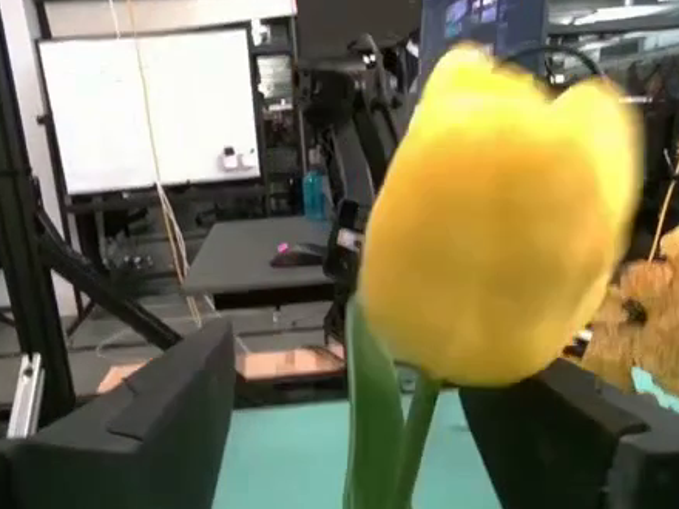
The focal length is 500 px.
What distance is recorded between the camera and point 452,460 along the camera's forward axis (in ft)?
1.599

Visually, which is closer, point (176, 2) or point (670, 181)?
point (670, 181)

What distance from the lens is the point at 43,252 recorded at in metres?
0.503

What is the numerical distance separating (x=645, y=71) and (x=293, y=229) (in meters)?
3.327

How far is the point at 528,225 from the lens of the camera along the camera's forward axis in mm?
66

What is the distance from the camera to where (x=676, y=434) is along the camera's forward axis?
0.208 ft

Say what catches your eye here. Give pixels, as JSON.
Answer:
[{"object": "green stem", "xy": [417, 438]}, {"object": "blossom", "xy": [497, 236]}]

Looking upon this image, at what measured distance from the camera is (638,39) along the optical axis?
3.464 meters

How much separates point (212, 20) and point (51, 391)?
3.183m

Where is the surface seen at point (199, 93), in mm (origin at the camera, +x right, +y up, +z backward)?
(-859, 989, -3025)

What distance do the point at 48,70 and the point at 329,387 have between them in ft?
9.932

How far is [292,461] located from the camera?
0.493 meters

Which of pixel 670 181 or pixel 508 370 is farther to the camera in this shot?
pixel 670 181

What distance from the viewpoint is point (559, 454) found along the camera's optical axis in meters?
0.072

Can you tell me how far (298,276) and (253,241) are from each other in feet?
1.092

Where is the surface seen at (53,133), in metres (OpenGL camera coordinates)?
(-1.715, 0.725, -2.883)

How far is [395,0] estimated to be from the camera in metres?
3.318

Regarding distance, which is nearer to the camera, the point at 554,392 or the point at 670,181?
the point at 554,392
